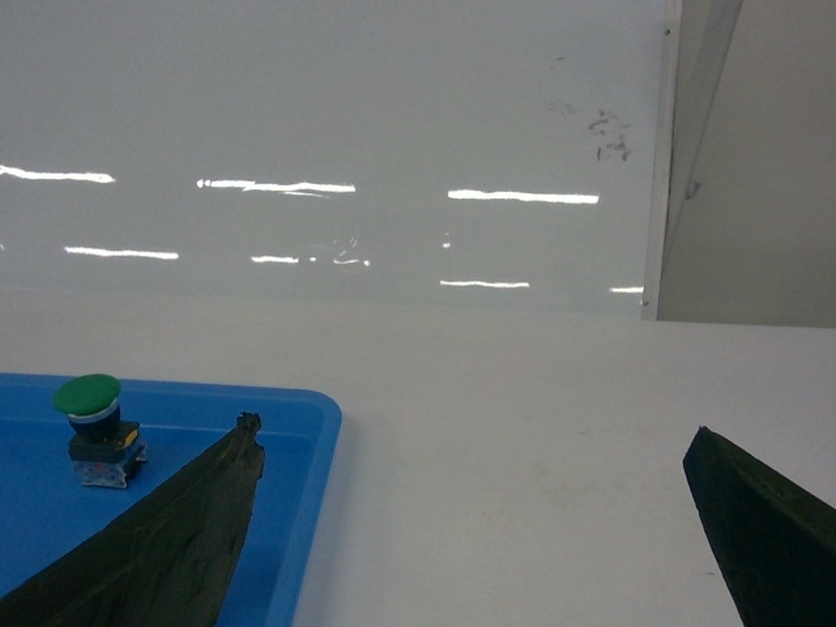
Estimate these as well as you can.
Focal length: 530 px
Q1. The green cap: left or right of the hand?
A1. Left

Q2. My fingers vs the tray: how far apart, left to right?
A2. Left 26.0 centimeters

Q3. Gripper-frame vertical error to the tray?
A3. Down 21.3 centimeters

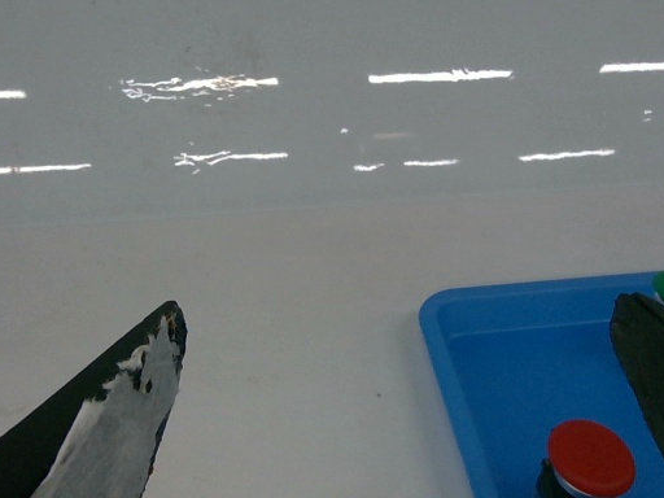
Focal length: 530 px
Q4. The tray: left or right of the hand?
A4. Right

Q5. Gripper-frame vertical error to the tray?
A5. Down 23.7 centimeters

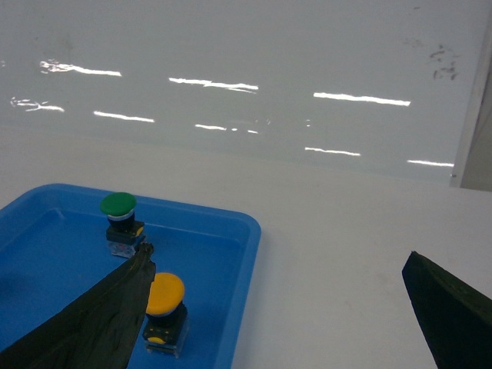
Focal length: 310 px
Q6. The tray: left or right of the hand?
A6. Left

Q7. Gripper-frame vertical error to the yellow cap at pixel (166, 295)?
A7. Down 12.6 centimeters

